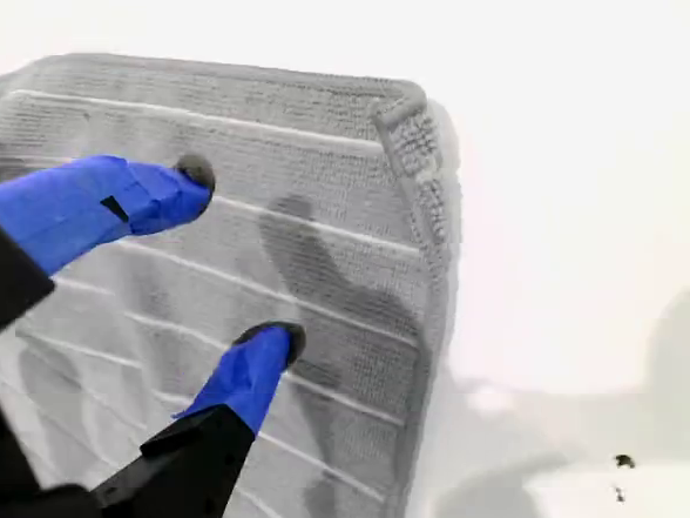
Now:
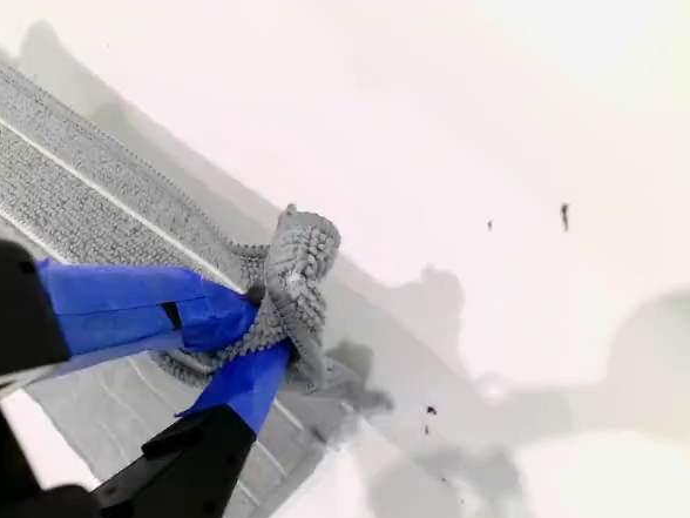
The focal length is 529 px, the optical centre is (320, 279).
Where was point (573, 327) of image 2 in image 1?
out of view
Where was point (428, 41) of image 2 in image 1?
out of view
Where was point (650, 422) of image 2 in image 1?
out of view
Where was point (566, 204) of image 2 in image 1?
out of view
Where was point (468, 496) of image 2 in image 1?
out of view
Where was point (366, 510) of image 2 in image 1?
out of view
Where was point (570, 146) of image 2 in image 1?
out of view
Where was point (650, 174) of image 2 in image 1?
out of view
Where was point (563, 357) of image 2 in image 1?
out of view
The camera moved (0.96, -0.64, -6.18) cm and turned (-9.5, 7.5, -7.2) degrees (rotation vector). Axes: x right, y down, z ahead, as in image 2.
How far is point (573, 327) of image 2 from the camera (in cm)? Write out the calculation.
In image 1: out of view, so can't triangulate
Estimated depth ≈ 17.7 cm
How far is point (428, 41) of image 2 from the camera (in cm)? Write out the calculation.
In image 1: out of view, so can't triangulate
Estimated depth ≈ 17.7 cm
